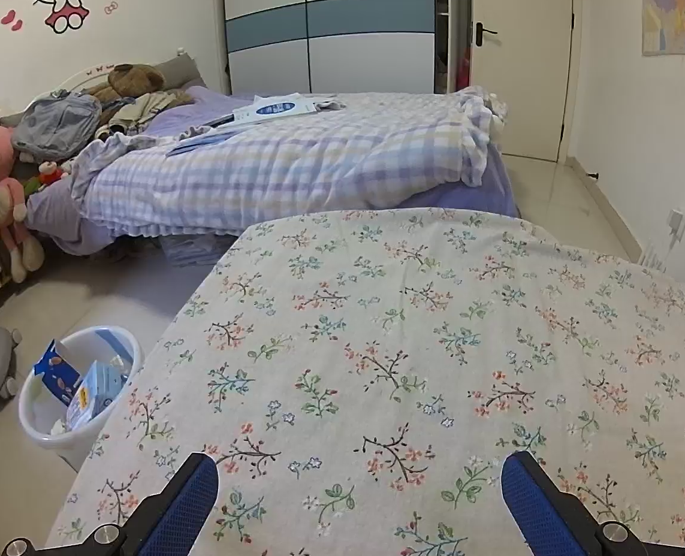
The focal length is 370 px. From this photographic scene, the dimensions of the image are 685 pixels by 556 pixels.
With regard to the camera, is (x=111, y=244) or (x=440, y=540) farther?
(x=111, y=244)

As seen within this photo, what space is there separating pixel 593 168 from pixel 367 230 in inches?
84.35

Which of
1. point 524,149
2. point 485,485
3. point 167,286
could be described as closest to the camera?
point 485,485

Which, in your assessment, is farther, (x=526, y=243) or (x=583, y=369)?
(x=526, y=243)

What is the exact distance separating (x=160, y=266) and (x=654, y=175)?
6.166ft

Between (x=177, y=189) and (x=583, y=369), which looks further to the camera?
(x=177, y=189)

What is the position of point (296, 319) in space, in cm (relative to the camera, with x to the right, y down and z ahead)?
(-4.8, 4.2, 37.7)

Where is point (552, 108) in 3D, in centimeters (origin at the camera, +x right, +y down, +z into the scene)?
(153.9, -139.2, 229.1)

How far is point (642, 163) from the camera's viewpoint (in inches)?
45.11

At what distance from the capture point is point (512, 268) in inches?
16.97

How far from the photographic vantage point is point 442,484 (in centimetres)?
21.3

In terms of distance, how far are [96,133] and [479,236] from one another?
1.610 m

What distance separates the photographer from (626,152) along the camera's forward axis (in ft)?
4.371

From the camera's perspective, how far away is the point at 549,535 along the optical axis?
0.063 m

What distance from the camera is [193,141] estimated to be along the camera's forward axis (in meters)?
0.878

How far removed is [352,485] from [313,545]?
0.050m

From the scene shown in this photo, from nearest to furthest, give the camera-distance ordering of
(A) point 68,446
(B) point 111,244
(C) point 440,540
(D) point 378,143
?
(C) point 440,540
(A) point 68,446
(D) point 378,143
(B) point 111,244

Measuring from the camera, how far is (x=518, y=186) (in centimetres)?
188.5

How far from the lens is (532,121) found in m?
2.366

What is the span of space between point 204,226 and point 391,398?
64.0 centimetres

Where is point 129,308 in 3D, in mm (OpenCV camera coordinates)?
(-651, 64, 995)

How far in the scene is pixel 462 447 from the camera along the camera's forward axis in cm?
23.7

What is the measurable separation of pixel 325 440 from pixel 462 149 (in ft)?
1.533
